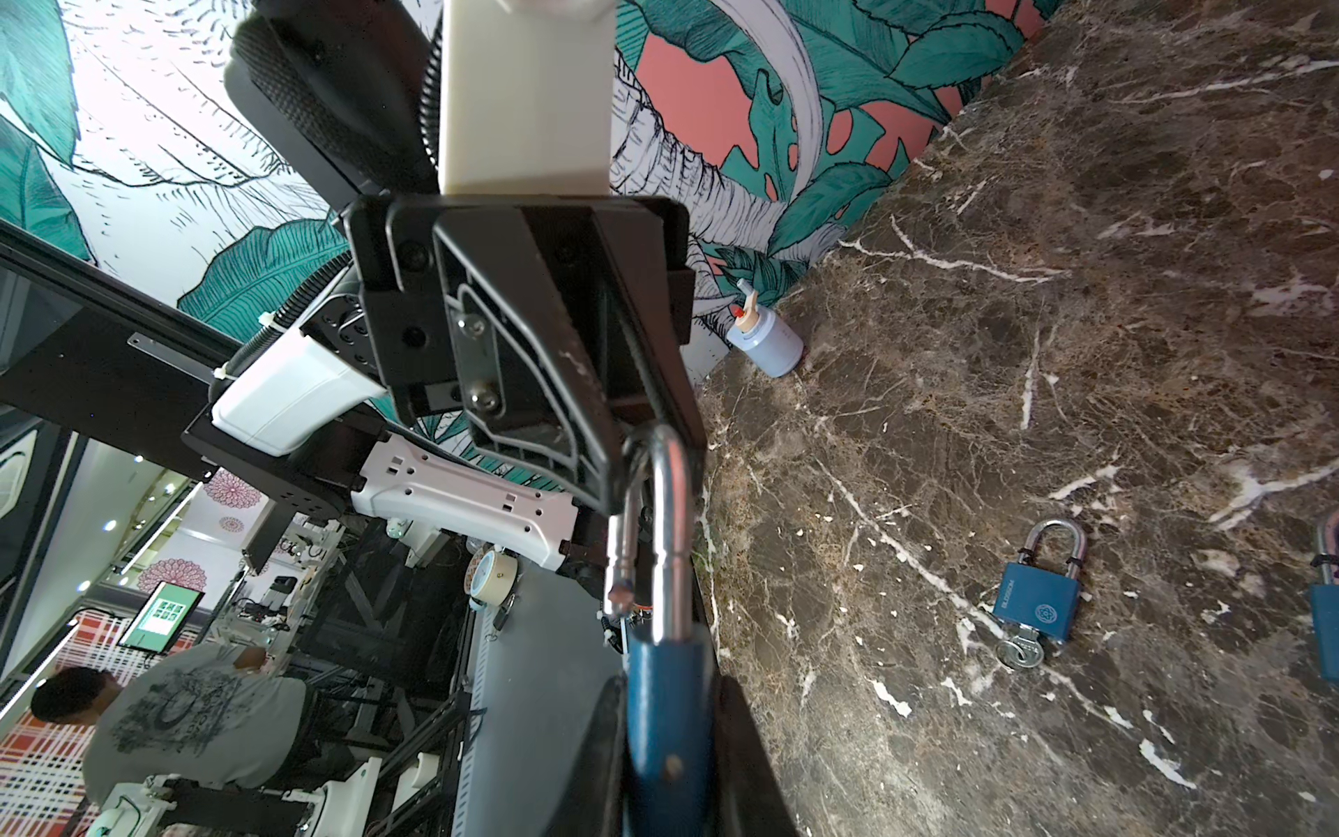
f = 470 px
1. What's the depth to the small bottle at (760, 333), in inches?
21.3 inches
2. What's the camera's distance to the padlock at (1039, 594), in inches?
11.3 inches
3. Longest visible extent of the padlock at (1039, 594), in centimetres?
7.3 centimetres
